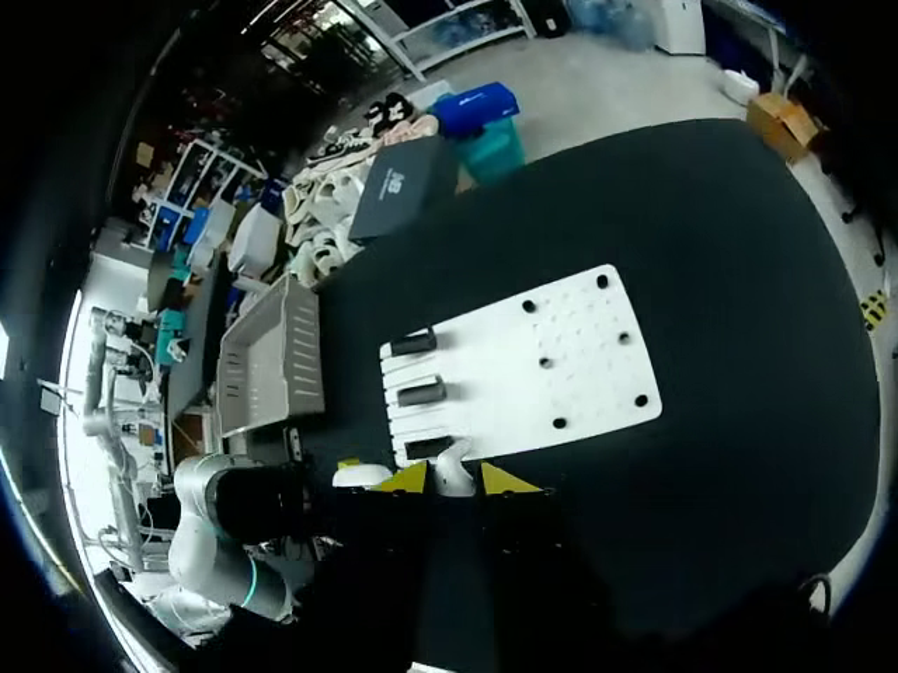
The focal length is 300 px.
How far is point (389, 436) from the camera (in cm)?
36.0
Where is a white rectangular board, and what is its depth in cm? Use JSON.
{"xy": [566, 363], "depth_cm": 27.0}
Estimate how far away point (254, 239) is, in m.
1.290
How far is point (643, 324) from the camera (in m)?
0.245
